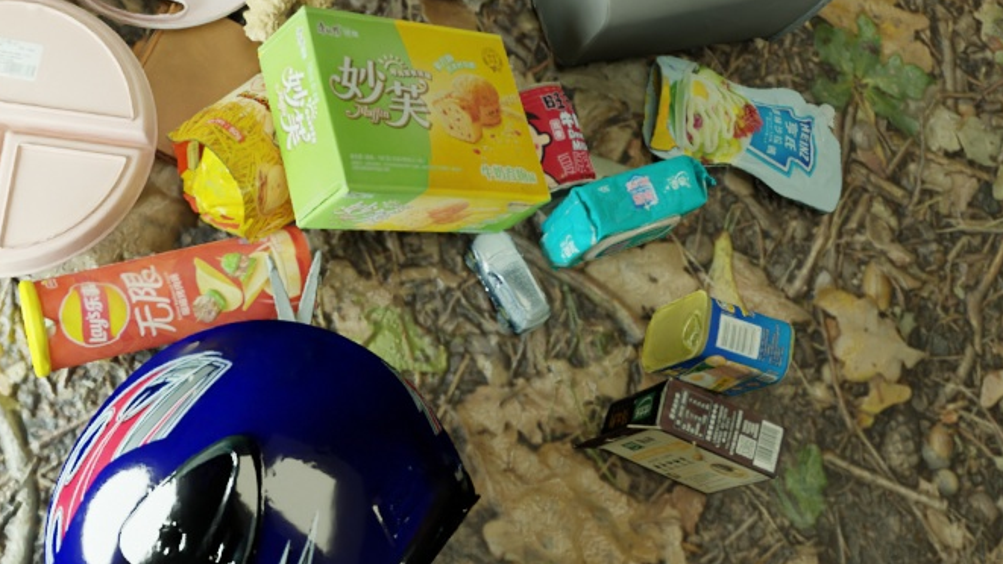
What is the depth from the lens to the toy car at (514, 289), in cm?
114.1
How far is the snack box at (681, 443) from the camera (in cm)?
108.9
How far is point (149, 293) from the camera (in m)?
1.004
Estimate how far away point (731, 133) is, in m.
1.232
